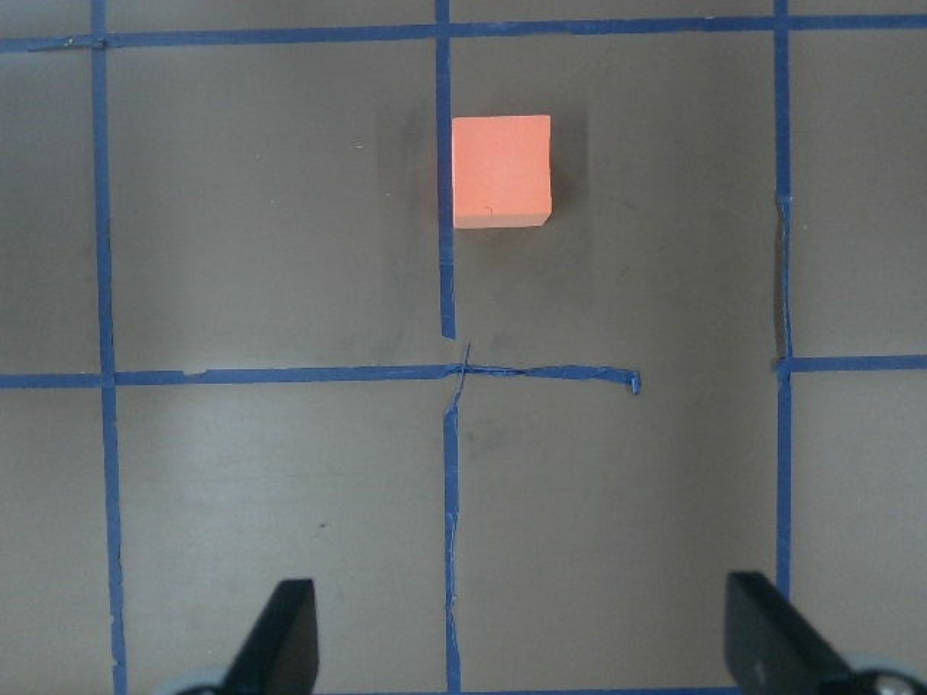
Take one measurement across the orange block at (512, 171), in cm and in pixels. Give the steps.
Real size ≈ 6.1 cm
Edge pixels: (452, 173), (550, 171)
Size in the image = √((550 - 452)² + (173 - 171)²) = 98 px
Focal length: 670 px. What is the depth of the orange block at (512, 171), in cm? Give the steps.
Distance = focal length × real size / size in the image = 670 × 6.1 / 98 = 41.7 cm
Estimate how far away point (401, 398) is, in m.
0.481
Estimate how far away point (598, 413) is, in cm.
48.0
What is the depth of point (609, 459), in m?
0.481
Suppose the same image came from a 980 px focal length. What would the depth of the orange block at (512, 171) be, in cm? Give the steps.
Distance = focal length × real size / size in the image = 980 × 6.1 / 98 = 61.0 cm
